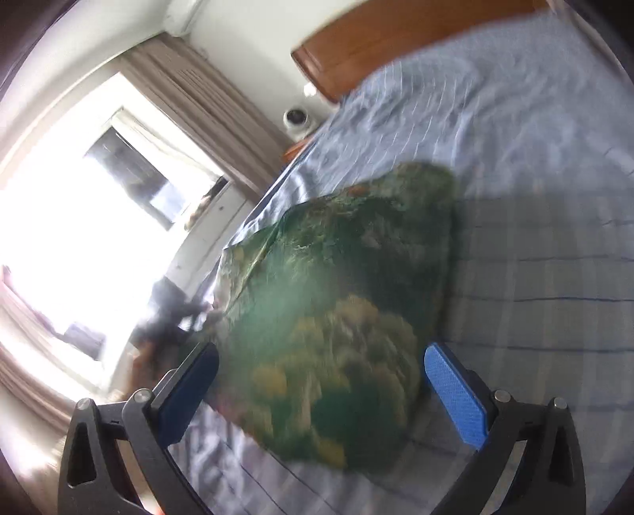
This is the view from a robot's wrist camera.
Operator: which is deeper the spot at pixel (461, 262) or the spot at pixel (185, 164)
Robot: the spot at pixel (185, 164)
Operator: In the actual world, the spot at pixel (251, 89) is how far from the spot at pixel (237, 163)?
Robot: 0.7 metres
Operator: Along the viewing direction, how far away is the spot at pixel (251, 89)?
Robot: 1.6 metres
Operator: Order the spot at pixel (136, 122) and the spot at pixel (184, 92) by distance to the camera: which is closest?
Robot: the spot at pixel (184, 92)
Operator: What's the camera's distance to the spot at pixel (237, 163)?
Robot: 1.7 metres
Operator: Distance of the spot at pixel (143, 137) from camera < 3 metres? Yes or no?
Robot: yes
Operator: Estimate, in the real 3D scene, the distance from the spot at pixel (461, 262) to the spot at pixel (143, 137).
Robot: 2.8 metres
